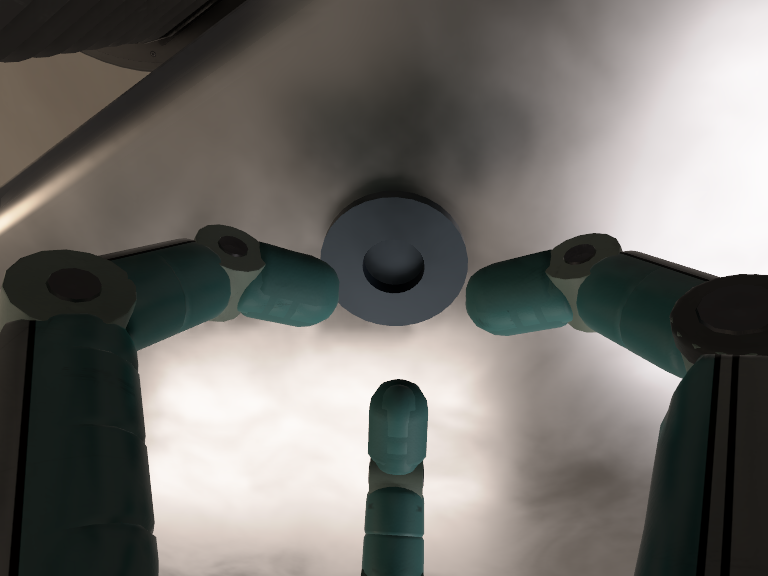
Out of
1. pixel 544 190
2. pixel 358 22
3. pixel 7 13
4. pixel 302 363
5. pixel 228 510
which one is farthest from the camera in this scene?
pixel 7 13

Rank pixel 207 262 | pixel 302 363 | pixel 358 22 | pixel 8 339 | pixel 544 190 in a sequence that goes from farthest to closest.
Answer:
pixel 302 363
pixel 544 190
pixel 358 22
pixel 207 262
pixel 8 339

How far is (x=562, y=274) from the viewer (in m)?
0.095

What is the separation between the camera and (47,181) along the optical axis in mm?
156

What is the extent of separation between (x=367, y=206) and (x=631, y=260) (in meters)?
0.082

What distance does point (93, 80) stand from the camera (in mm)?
942

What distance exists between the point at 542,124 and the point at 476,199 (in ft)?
0.097

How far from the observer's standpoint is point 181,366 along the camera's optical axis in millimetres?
198

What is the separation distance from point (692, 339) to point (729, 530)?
2.8 centimetres

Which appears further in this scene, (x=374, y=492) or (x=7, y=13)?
(x=7, y=13)

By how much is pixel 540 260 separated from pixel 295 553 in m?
0.264

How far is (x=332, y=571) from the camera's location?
11.39 inches

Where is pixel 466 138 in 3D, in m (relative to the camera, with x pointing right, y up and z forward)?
(0.026, 0.046, 0.138)

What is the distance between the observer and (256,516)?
0.851 ft

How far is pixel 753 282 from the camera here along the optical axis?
69 millimetres

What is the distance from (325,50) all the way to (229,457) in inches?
7.77

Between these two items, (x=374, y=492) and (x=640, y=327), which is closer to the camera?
(x=640, y=327)

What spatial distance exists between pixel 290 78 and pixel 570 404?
0.170 m

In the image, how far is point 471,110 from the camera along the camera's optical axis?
134 millimetres

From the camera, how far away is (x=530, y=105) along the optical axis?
0.132 m

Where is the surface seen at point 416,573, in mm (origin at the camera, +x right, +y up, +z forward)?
(9, -79, 123)

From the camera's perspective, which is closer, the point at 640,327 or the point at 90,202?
the point at 640,327

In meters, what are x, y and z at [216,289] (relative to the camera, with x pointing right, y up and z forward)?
(-0.034, 0.000, 0.091)
